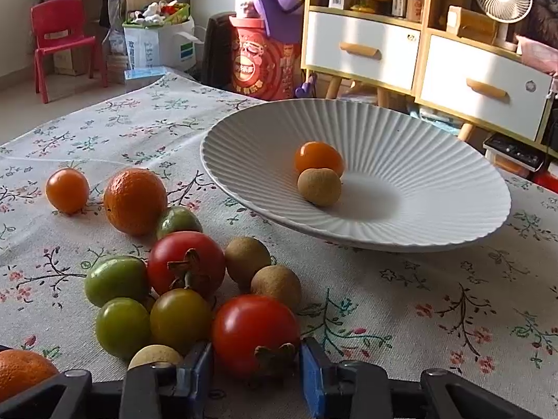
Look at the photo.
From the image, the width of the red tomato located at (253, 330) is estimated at 3.5 centimetres.
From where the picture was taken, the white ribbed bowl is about 26.2 centimetres away.
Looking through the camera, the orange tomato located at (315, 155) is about 25.8 centimetres away.
